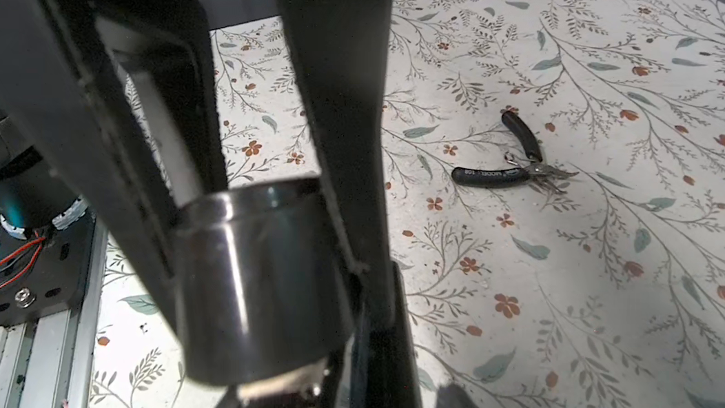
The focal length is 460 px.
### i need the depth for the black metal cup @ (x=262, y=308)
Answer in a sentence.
The distance from the camera to the black metal cup @ (x=262, y=308) is 2.5 in.

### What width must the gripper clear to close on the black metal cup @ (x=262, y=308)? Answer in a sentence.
For the black metal cup @ (x=262, y=308), the width is 1.0 in.

